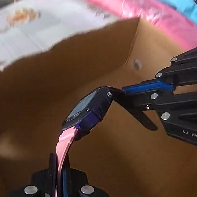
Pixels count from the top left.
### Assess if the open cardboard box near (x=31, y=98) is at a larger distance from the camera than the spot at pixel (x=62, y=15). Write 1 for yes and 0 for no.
0

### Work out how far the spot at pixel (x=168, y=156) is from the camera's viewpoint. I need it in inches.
About 9 in.

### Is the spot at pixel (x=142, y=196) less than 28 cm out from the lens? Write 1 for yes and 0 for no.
1

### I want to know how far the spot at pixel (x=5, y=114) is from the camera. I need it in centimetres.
It's about 19 cm away.

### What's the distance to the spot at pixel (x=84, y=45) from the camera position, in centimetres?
21 cm or so.

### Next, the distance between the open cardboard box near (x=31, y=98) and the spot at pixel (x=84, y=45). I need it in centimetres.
About 10 cm apart.

